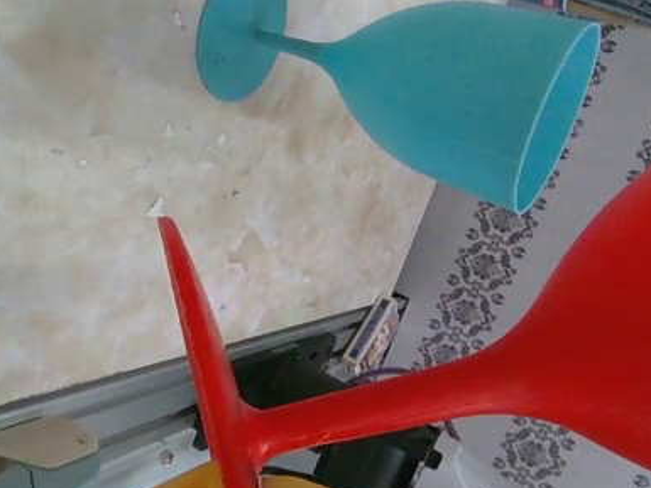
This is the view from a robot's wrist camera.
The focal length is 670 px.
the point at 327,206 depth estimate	53.4 cm
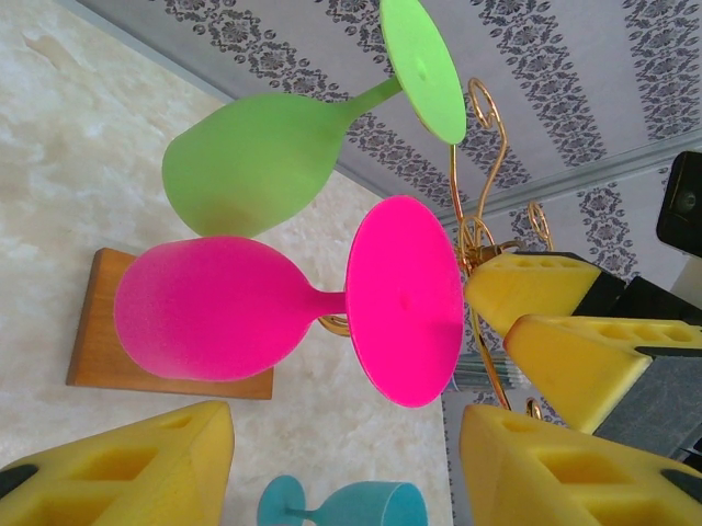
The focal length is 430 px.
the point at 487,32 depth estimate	52.6 cm
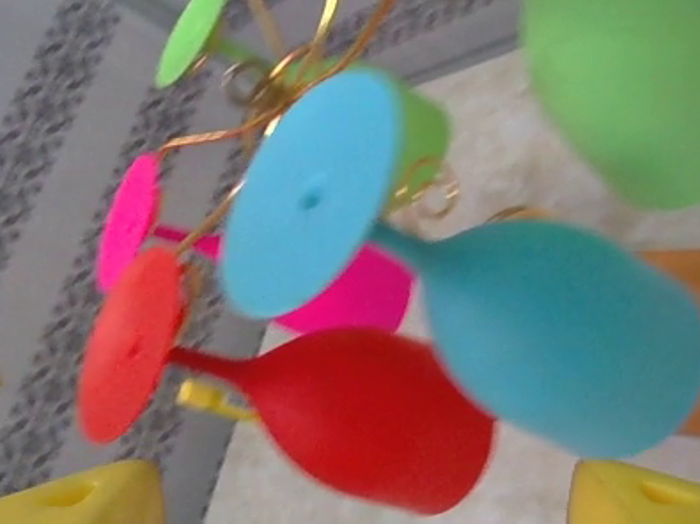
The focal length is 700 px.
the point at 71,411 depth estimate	82.6 cm
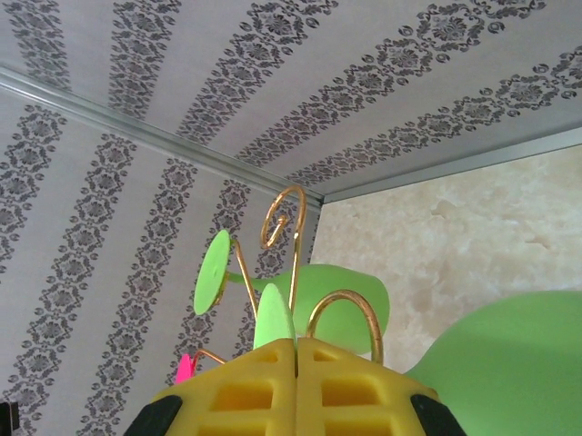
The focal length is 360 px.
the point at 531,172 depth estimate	44.3 cm
